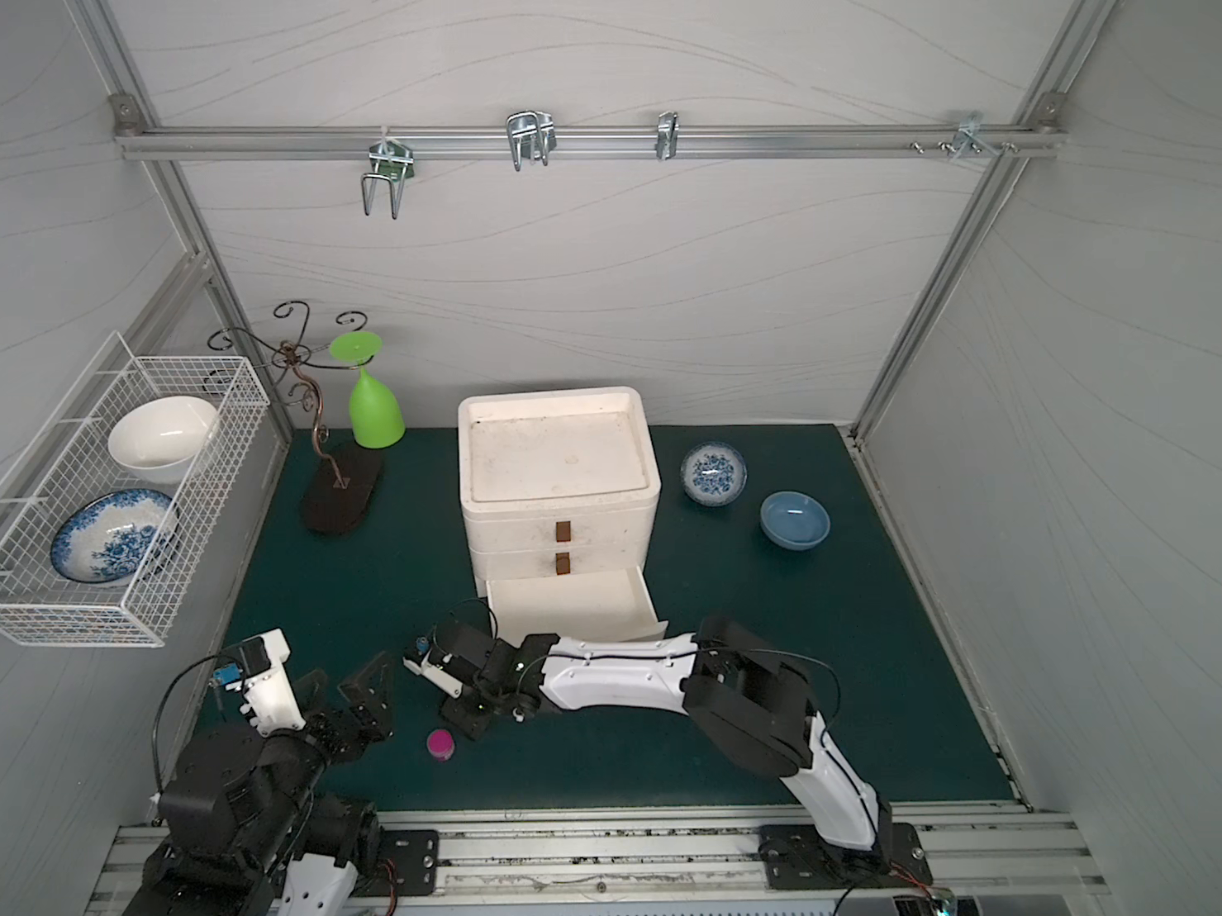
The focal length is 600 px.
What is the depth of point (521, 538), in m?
0.848
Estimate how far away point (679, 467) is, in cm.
112.0
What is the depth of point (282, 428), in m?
1.218
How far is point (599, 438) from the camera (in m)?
0.904
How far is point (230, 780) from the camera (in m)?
0.426
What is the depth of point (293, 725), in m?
0.534
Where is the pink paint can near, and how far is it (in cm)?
(440, 743), 81.9 cm
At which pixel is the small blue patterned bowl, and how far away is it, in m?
(715, 474), 1.140 m
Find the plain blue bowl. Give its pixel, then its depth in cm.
(797, 520), 107.6 cm
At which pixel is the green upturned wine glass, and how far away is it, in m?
(375, 420), 0.945 m
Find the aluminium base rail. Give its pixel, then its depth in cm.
(619, 856), 76.3 cm
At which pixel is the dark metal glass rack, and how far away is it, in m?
(331, 503), 1.101 m
